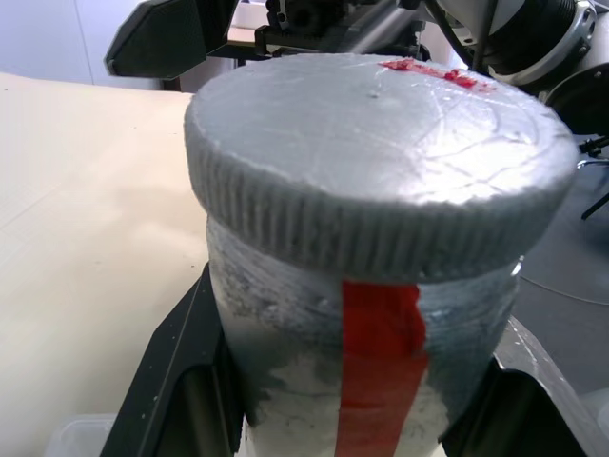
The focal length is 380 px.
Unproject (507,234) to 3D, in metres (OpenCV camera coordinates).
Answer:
(0.028, 0.001, 0.051)

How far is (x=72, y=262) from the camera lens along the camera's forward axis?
0.280m

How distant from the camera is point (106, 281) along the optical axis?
265 millimetres

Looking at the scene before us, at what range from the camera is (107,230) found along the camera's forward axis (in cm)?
31.5

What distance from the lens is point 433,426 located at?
0.205 ft

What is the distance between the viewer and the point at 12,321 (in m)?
0.232

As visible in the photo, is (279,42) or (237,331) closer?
(237,331)

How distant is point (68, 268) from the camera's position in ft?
0.902

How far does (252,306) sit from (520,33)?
0.813ft

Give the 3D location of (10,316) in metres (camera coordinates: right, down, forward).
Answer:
(-0.187, 0.055, 0.235)

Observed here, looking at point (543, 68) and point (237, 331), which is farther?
point (543, 68)

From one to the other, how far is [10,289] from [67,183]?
15.9 centimetres

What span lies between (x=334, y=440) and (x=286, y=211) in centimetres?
4.0

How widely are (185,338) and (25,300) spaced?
0.250 m

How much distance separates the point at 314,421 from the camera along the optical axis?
0.198ft

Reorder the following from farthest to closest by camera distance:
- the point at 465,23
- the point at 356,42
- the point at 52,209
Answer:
the point at 52,209, the point at 465,23, the point at 356,42

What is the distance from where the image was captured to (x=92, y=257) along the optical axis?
0.939ft

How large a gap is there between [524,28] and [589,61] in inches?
1.97

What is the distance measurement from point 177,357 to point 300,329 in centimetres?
2.1

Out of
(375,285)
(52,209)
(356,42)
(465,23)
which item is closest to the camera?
(375,285)

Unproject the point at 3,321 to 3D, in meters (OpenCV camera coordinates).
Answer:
(-0.189, 0.058, 0.232)

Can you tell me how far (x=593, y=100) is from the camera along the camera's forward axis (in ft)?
0.772

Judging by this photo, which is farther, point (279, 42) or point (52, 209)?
point (52, 209)
